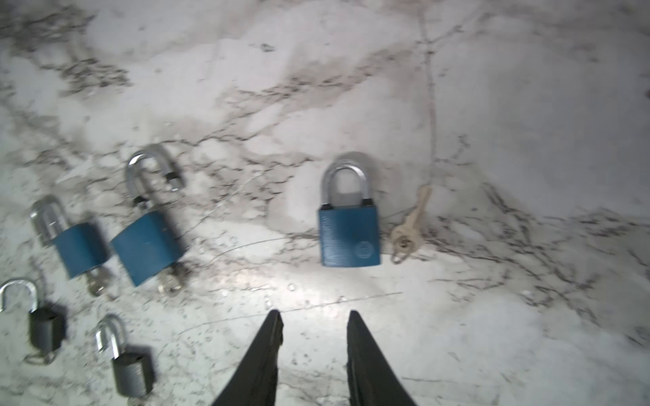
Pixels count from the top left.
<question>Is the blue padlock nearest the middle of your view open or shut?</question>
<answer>It is shut.</answer>
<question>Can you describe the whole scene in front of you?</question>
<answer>A pale marble-patterned surface with dark veins has several blue and dark padlocks on it, most of them grouped on the left. One blue padlock sits near the middle with a loose key beside it. The dark tips of my gripper reach in from the bottom edge.</answer>
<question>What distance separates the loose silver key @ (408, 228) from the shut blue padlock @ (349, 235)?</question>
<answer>39 mm.</answer>
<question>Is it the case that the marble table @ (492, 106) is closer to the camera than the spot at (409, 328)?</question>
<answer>Yes.</answer>
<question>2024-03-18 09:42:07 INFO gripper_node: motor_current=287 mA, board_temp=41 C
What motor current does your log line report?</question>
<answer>287 mA</answer>
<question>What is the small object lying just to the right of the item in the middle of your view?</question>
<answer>A key</answer>
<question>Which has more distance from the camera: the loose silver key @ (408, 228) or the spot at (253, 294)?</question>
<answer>The spot at (253, 294).</answer>
